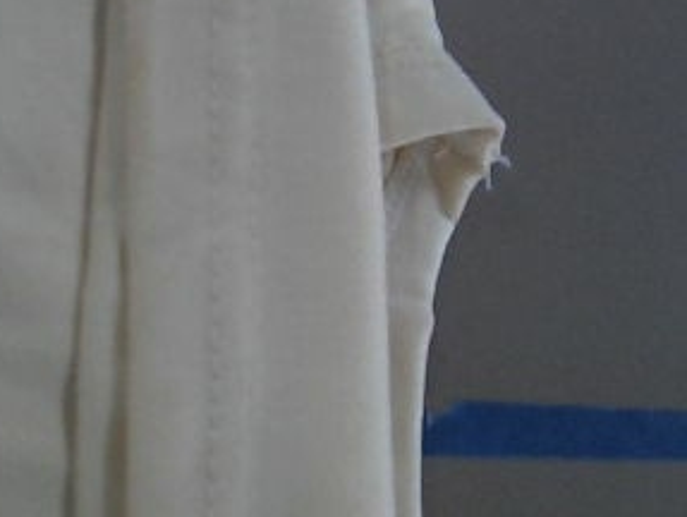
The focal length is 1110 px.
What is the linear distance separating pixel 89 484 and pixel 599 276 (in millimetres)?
118

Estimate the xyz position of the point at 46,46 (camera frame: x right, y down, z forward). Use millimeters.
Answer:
(-44, -32, 162)

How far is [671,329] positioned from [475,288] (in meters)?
0.051

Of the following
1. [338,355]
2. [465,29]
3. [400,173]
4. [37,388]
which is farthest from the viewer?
[465,29]

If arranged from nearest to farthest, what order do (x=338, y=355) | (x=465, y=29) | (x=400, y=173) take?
(x=338, y=355)
(x=400, y=173)
(x=465, y=29)

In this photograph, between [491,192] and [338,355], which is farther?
[491,192]

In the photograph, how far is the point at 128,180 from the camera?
0.162 meters

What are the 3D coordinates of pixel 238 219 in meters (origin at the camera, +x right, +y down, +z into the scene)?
(-0.016, -0.006, 0.168)

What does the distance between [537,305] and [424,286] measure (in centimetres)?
3.1

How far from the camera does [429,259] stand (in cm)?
19.4

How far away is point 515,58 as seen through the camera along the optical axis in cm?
22.5

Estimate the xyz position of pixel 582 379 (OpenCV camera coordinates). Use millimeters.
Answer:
(45, 23, 215)

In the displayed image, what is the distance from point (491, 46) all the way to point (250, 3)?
62 millimetres

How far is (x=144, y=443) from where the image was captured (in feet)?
0.499

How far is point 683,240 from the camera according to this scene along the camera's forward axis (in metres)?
0.240

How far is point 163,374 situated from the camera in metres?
0.156

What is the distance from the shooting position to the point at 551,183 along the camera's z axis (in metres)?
0.223

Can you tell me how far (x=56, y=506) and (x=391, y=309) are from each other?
68mm

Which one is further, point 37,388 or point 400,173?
point 400,173

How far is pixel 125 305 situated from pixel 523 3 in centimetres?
11.5

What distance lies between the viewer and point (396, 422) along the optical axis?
0.596ft

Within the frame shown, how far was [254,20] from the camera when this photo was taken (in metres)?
0.178

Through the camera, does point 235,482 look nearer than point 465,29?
Yes
